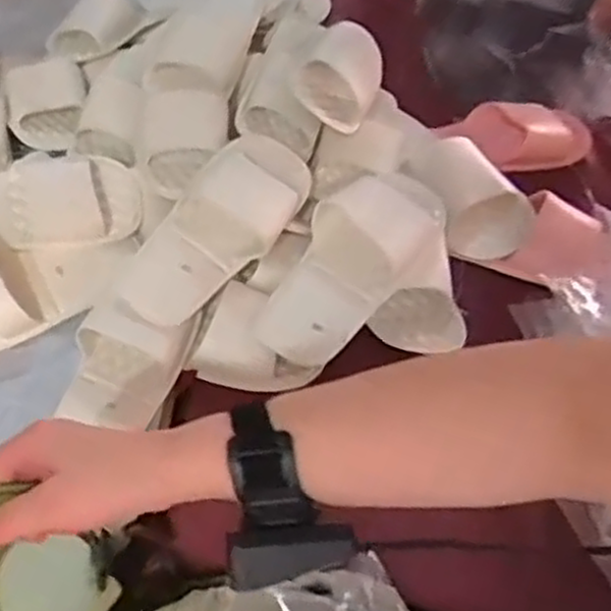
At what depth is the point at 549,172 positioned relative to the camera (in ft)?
3.453

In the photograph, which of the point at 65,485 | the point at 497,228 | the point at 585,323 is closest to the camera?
the point at 65,485

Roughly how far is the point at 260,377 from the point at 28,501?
343mm

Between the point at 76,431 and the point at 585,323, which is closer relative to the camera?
the point at 76,431

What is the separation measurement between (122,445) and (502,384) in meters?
0.202

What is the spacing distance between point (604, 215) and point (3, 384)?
66.2 cm

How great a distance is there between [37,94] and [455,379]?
68.4 cm

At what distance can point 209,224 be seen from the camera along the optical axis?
76.4 centimetres

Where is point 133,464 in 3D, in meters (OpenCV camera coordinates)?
(-0.094, 0.087, 0.416)

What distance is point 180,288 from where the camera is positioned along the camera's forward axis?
2.452ft

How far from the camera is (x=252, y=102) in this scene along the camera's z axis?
86.3 cm

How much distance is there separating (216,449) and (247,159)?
44.0 centimetres

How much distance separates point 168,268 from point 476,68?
0.659 meters

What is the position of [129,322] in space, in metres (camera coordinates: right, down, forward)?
(-0.163, 0.016, 0.705)

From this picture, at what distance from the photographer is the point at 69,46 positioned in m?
1.006

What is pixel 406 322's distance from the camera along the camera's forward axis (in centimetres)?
82.5

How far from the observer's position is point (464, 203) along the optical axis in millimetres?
913

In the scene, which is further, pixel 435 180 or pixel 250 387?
pixel 435 180

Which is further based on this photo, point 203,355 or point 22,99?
point 22,99

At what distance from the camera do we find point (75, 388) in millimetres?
719

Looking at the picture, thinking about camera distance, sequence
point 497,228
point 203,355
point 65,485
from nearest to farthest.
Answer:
1. point 65,485
2. point 203,355
3. point 497,228

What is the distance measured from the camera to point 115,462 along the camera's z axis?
0.416 metres

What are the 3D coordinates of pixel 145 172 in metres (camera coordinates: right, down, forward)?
(-0.170, -0.141, 0.806)
